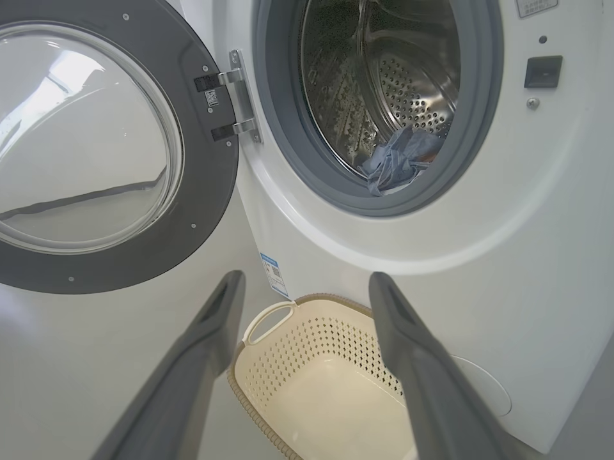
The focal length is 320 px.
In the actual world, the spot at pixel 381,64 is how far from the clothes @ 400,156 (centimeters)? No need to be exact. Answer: 41 centimeters
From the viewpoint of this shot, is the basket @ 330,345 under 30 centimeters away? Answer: No
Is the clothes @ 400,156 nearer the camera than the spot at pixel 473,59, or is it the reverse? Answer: The spot at pixel 473,59
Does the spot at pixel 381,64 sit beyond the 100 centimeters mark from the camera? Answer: No
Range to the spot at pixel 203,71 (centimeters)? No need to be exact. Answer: 48 centimeters
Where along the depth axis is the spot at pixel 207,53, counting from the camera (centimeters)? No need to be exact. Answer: 47 centimeters
